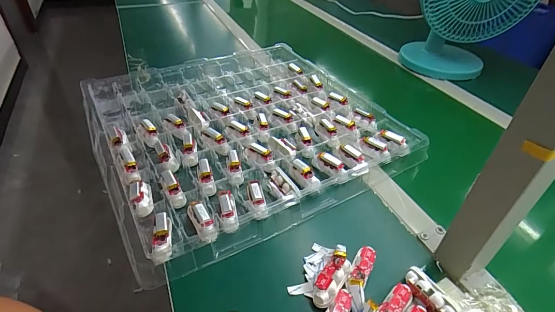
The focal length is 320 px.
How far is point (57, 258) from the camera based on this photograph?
123.2 centimetres

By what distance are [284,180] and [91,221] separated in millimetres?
1184

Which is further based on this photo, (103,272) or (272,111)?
(103,272)

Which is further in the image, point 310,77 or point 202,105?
point 310,77

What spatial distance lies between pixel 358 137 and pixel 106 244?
3.618 feet

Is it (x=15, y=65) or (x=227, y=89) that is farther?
(x=15, y=65)

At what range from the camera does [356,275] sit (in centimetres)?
34.6

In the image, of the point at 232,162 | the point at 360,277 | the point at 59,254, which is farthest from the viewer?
the point at 59,254

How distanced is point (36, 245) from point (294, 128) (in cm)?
128.8

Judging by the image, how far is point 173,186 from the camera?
428mm

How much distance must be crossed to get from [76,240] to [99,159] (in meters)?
1.02

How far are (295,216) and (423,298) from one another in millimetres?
170

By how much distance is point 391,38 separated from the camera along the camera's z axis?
1144mm

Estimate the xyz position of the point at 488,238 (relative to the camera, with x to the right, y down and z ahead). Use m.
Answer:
(0.211, 0.082, 0.320)

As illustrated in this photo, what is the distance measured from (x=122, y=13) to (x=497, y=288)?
126.6 cm

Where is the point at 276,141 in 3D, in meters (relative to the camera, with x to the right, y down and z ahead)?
(-0.002, -0.023, 0.528)

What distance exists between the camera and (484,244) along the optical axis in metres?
0.33

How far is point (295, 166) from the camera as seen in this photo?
0.47m

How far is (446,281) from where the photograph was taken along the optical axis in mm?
366

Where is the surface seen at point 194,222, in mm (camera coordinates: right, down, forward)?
(-106, 85, 410)

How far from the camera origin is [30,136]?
64.99 inches

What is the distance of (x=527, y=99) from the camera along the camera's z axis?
0.849ft

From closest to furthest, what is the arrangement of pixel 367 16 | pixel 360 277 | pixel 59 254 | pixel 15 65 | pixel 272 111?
pixel 360 277, pixel 272 111, pixel 367 16, pixel 59 254, pixel 15 65
